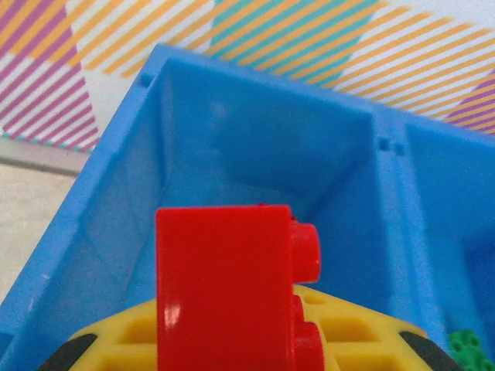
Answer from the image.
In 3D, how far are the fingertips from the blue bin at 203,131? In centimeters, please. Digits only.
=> 15.4
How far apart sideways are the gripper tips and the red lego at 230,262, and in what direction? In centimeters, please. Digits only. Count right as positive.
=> -0.3
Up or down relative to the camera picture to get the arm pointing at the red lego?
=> up
